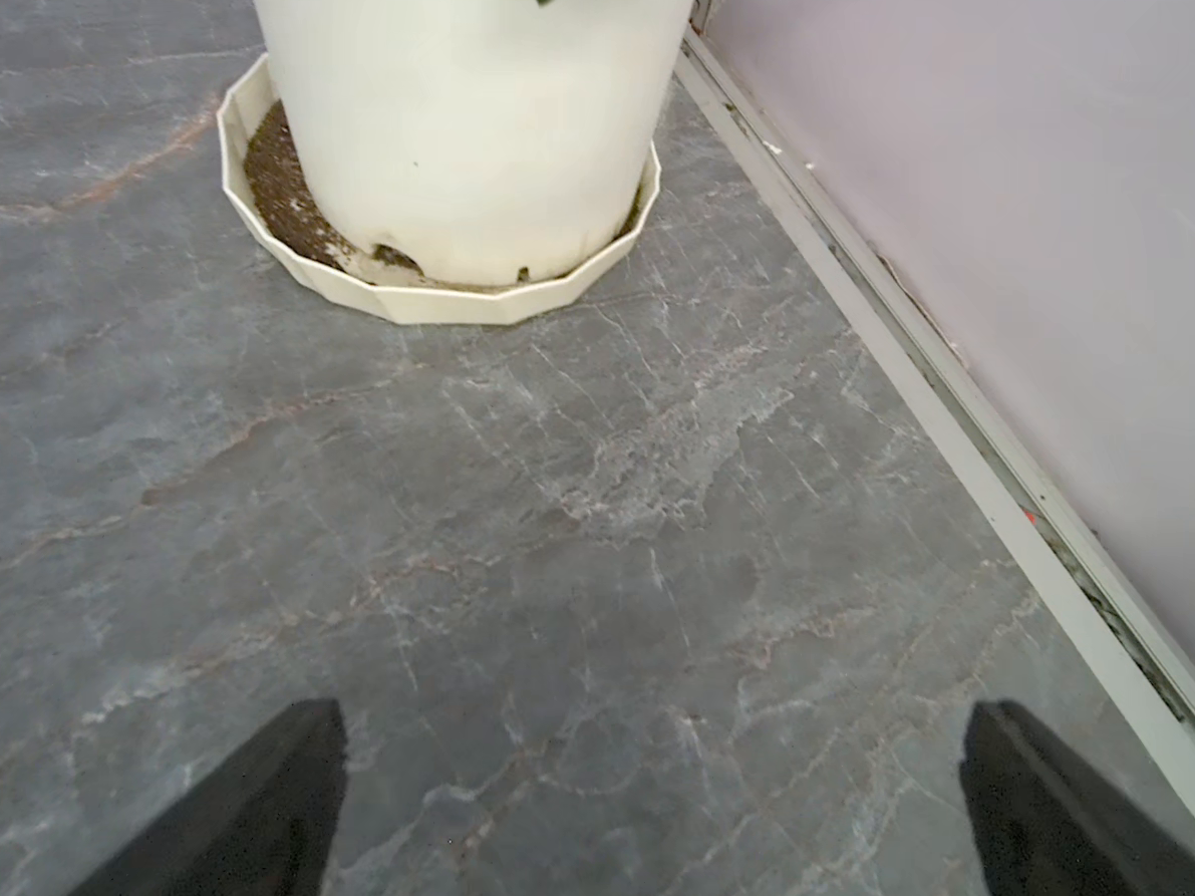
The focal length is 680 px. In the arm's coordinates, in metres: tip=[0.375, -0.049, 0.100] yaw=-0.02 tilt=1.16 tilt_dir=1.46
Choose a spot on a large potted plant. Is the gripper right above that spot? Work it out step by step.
Large potted plant: pixel (463, 89)
Going straight down, the gripper lands at: (581, 832)
Offset right in the image ≈ -0.051 m
Offset up in the image ≈ 0.136 m
Image right, in the arm's axes = (cos(yaw), sin(yaw)) = (cos(-0.02), sin(-0.02)) = (1.000, -0.020)
Image up, in the arm's axes = (-sin(yaw), cos(yaw)) = (0.020, 1.000)
Move = offset right × image right + offset up × image up = -0.051 × (1.000, -0.020) + 0.136 × (0.020, 1.000) = (-0.048, 0.137) m
New position = tip + move = (0.375, -0.049) + (-0.048, 0.137) = (0.327, 0.088) m
Length of the move = √((-0.048)² + 0.137²) = 0.145 m
Lined up (within 0.02 m)? 0.145 ≥ 0.02, so no
